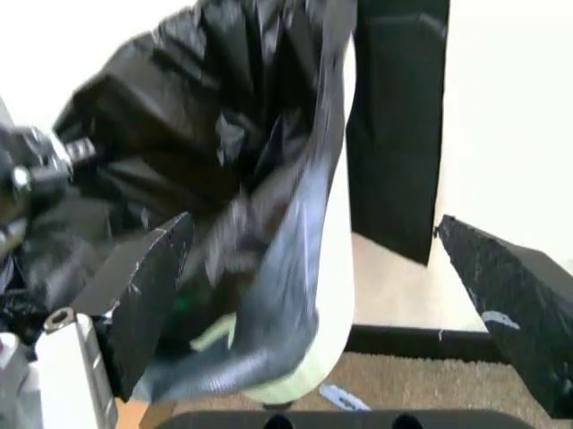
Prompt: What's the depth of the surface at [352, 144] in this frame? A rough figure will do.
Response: 38cm

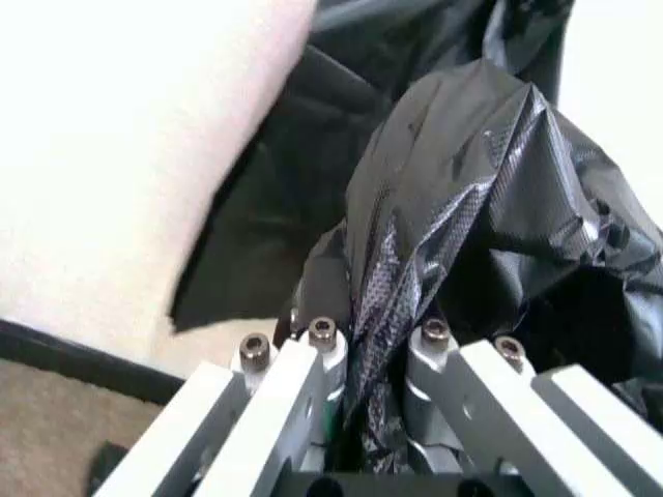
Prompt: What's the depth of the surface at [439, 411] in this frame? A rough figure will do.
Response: 9cm

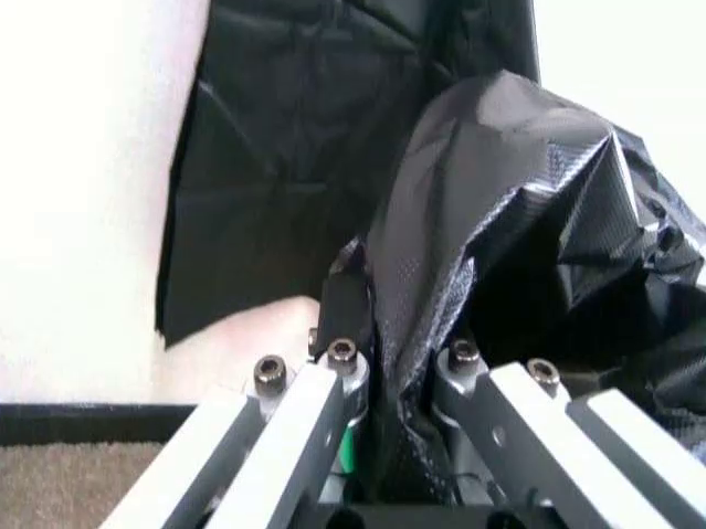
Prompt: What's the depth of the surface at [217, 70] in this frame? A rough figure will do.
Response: 22cm

